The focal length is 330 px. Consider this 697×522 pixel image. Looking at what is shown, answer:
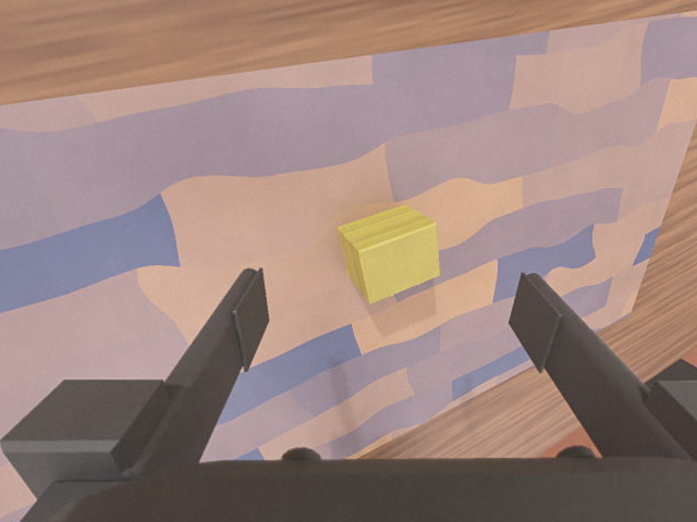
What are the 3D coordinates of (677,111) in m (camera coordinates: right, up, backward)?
(0.264, 0.119, -0.242)

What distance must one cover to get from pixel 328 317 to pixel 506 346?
186 millimetres

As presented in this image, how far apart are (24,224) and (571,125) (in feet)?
0.97

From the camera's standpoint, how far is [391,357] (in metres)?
0.25

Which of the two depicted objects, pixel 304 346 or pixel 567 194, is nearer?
pixel 304 346

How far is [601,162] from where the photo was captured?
0.24 meters

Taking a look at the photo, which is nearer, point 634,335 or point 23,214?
point 23,214

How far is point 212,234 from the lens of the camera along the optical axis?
0.17 meters

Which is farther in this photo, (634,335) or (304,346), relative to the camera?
(634,335)

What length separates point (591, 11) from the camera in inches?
7.21

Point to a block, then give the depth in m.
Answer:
(390,251), 0.163 m

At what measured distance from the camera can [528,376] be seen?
13.32 inches

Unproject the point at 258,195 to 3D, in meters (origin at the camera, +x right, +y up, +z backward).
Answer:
(-0.042, 0.031, -0.165)

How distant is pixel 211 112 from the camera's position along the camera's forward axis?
145 millimetres

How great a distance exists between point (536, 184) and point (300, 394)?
0.22 metres

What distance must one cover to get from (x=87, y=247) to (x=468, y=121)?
0.20 m

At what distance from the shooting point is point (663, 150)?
0.26 metres

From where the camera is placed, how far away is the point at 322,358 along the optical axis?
0.735 ft
